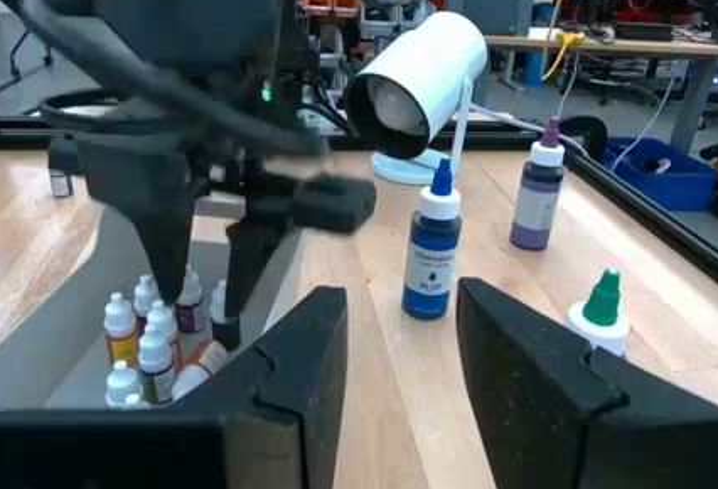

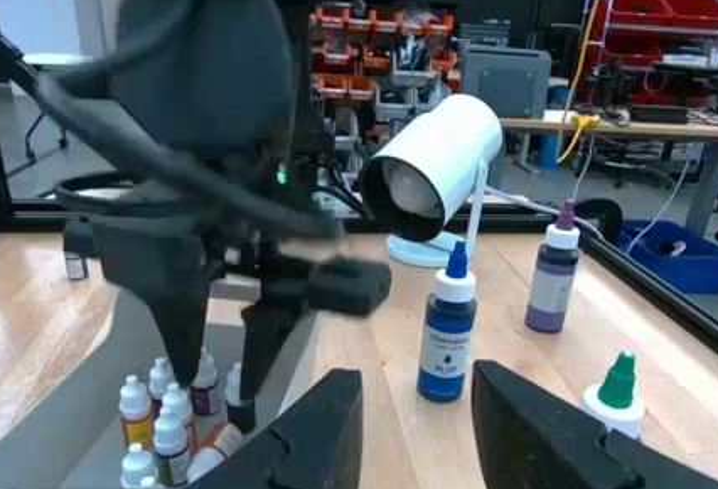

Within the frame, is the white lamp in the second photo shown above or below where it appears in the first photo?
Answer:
below
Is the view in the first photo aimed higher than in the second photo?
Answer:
no
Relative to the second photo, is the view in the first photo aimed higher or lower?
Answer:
lower
